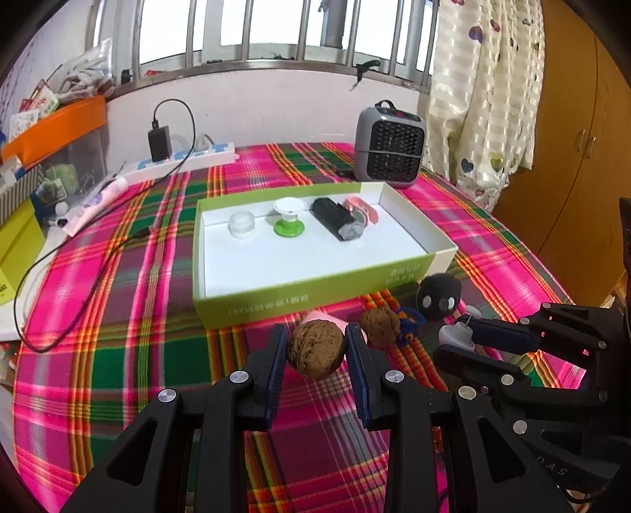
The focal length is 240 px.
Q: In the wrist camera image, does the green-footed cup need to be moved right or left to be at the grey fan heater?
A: right
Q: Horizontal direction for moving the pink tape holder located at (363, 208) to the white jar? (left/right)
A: left
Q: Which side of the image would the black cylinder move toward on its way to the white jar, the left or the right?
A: left
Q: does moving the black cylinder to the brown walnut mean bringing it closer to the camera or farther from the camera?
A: closer
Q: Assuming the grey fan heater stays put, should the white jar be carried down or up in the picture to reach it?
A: up
